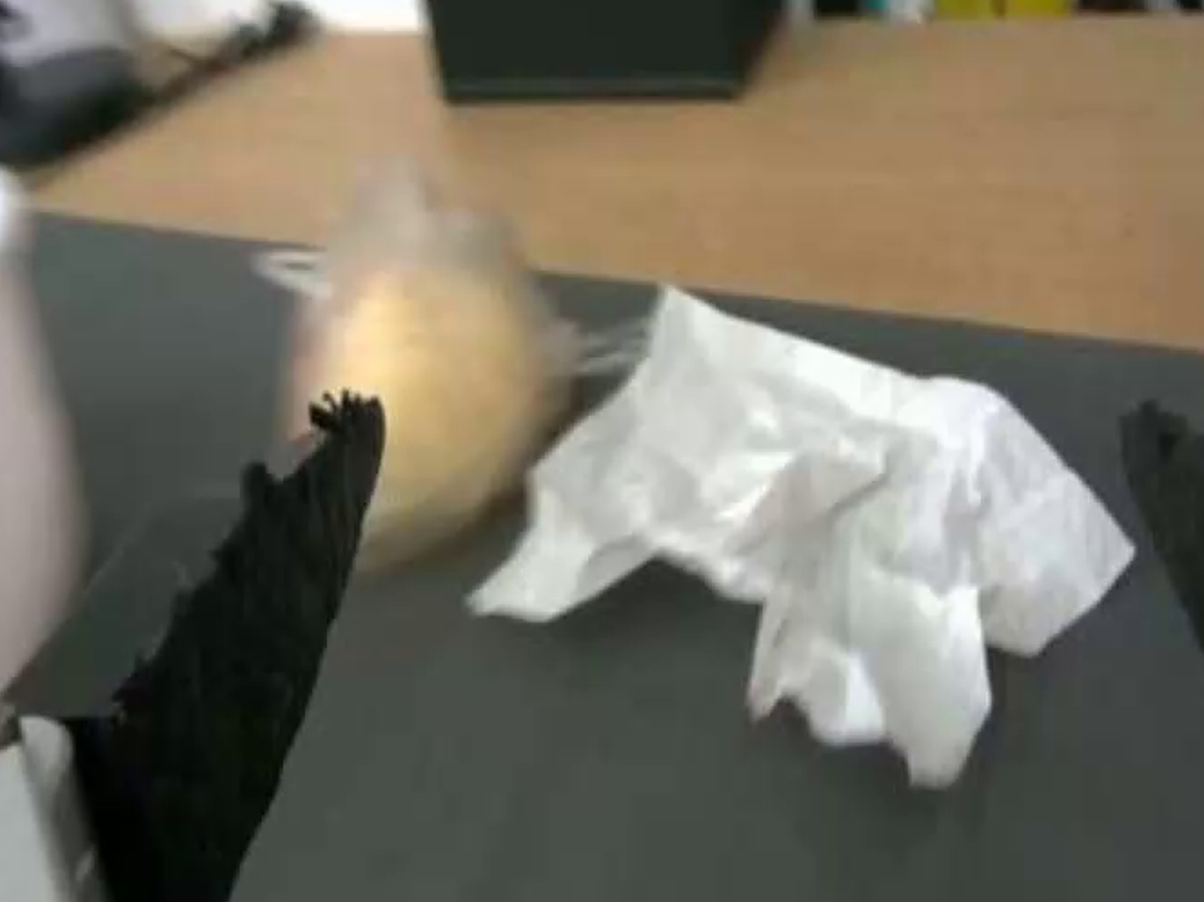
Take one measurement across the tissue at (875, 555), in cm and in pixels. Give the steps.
True size ≈ 14.4 cm
Edges: (567, 436), (1063, 628)
Apparent size = √((1063 - 567)² + (628 - 436)²) = 532 px
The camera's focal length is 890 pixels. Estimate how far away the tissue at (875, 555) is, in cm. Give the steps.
Distance = focal length · true size / apparent size = 890 · 14.4 / 532 = 24.1 cm
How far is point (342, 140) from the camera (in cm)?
52.9
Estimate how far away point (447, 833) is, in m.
0.205
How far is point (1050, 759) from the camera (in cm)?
20.1
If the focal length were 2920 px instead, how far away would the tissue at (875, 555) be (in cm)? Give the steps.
Distance = focal length · true size / apparent size = 2920 · 14.4 / 532 = 79.0 cm
